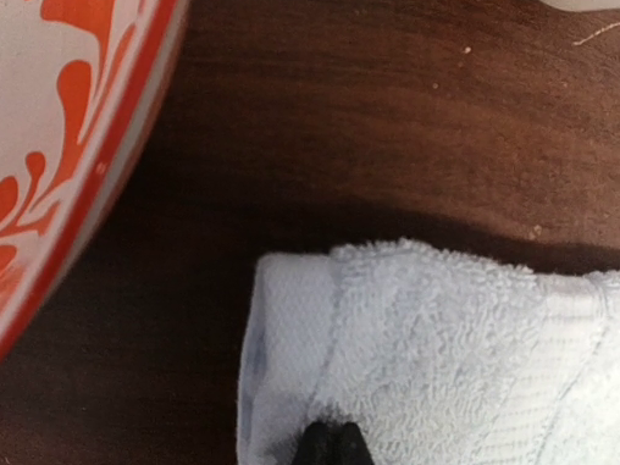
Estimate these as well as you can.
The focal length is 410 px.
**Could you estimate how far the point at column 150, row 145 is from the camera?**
~8.8 centimetres

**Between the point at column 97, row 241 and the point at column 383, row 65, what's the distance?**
~7.9 centimetres

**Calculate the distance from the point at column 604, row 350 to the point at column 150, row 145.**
~12.7 centimetres

